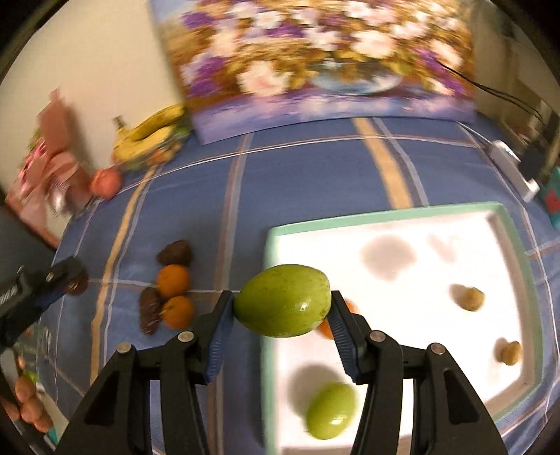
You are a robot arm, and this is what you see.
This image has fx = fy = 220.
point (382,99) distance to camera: 291 millimetres
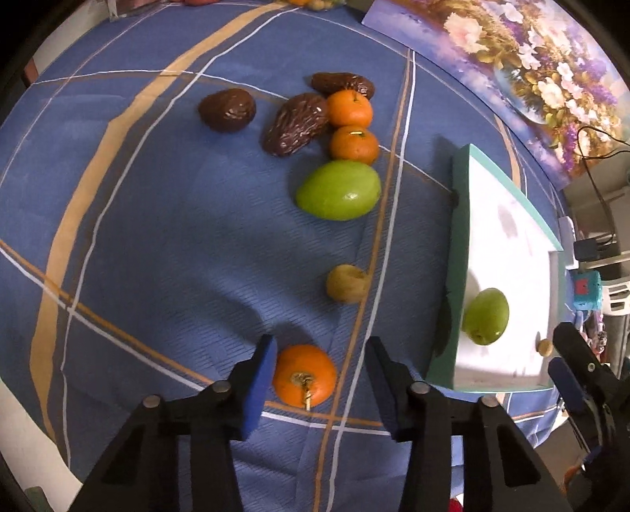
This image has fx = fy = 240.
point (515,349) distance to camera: 210 millimetres
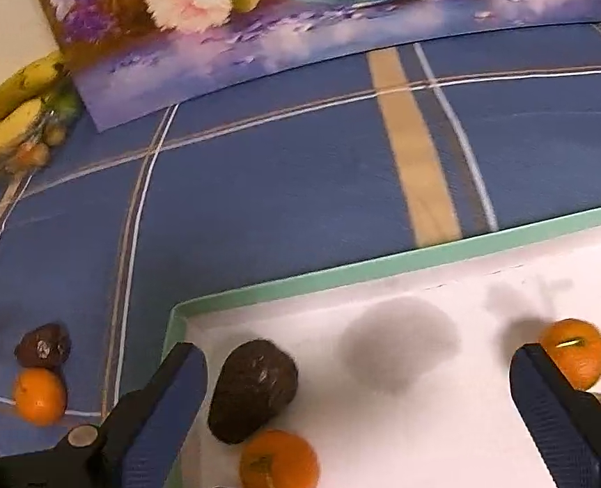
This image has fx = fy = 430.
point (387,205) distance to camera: 253 millimetres
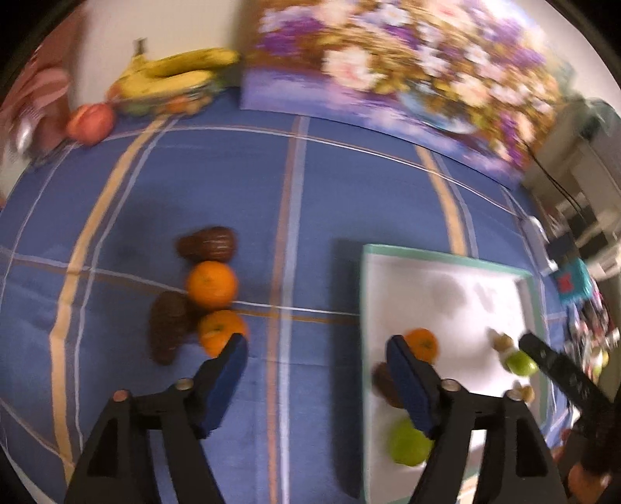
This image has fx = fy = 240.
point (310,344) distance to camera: 187 millimetres
